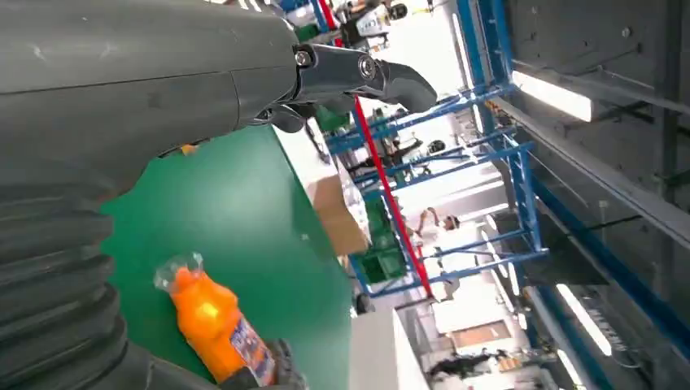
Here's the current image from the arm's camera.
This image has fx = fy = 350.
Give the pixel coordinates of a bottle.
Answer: (213, 324)
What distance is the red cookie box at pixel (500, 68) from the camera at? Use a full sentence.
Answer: I don't see the red cookie box anywhere in the frame.
